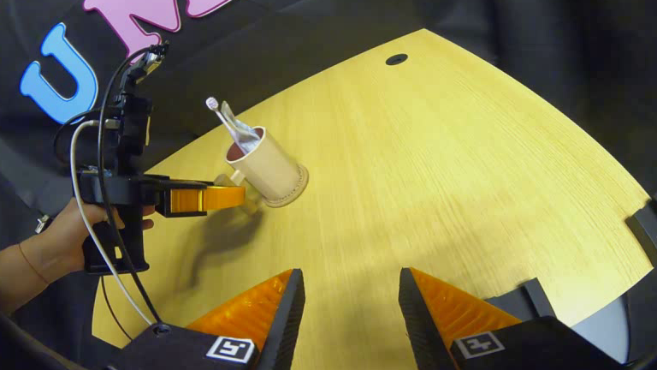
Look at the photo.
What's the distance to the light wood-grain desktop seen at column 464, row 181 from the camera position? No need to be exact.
approx. 283mm
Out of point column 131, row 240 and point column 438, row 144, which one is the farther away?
point column 438, row 144
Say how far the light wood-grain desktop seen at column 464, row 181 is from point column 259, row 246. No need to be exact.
approx. 286mm
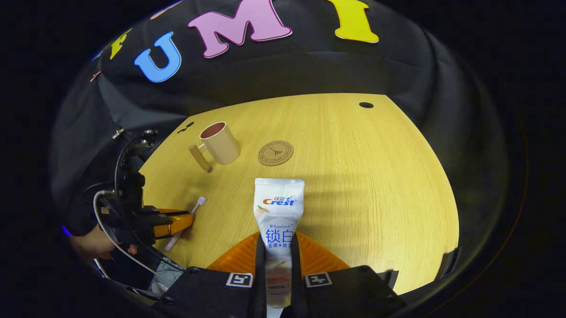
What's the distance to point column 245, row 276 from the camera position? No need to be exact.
approx. 61mm
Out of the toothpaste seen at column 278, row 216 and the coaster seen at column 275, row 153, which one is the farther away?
the coaster
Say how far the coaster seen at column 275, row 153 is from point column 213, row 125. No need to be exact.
approx. 197mm
